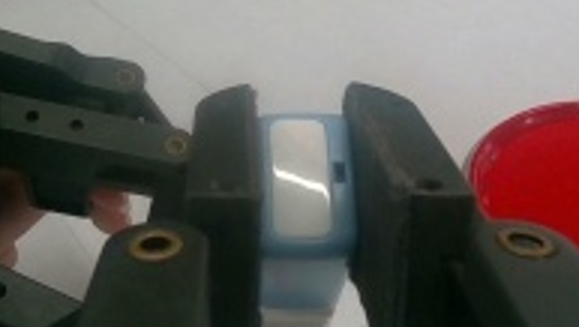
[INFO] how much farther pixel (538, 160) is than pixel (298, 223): 6.0 inches
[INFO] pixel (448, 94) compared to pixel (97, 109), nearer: pixel (97, 109)
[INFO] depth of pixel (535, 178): 9.0 inches
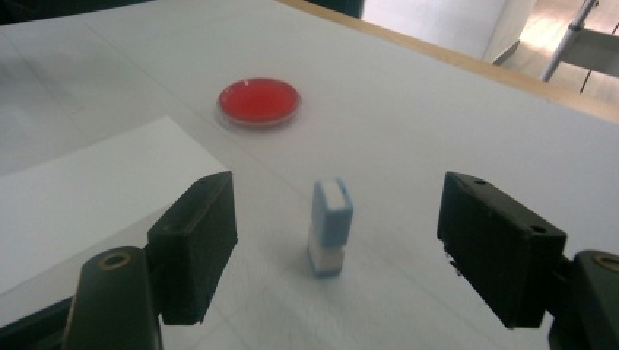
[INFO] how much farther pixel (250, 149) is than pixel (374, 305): 3.7 inches
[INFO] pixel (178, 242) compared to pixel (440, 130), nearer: pixel (178, 242)
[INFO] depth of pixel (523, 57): 77.0 inches
